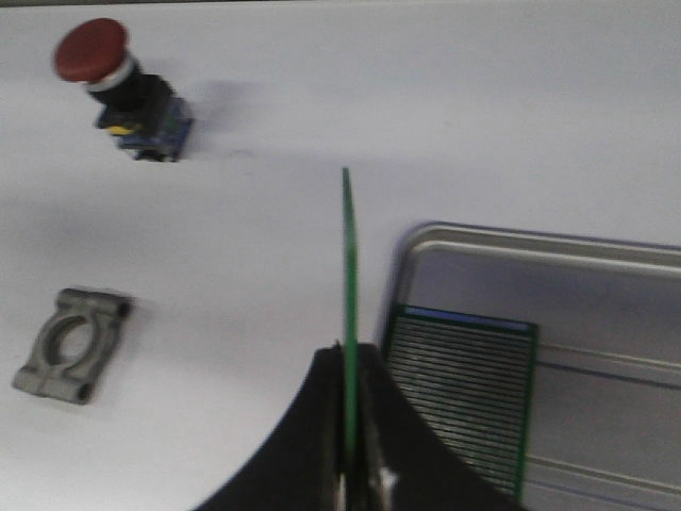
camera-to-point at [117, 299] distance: 26cm
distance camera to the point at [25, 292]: 29cm
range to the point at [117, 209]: 30cm
